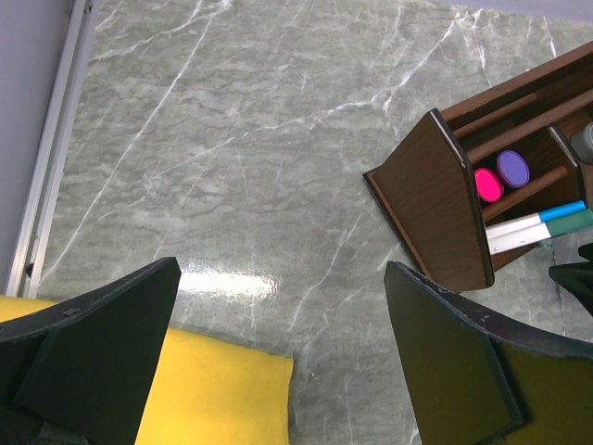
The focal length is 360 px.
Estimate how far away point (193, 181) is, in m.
0.36
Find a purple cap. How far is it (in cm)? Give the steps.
Pixel: (511, 166)
Edge pixels: (506, 150), (518, 186)
Size in the image = √((518 − 506)² + (186 − 150)²) = 38 px
True size ≈ 2.6 cm
Depth = focal length × true size / size in the image = 360 × 2.6 / 38 = 24.6 cm
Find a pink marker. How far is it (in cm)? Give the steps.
Pixel: (491, 189)
Edge pixels: (476, 171), (498, 200)
Size in the image = √((498 − 476)² + (200 − 171)²) = 36 px
True size ≈ 2.6 cm
Depth = focal length × true size / size in the image = 360 × 2.6 / 36 = 26.0 cm
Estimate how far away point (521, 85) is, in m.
0.26
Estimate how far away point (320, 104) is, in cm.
39.3
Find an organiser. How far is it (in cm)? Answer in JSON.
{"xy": [447, 254], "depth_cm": 30.0}
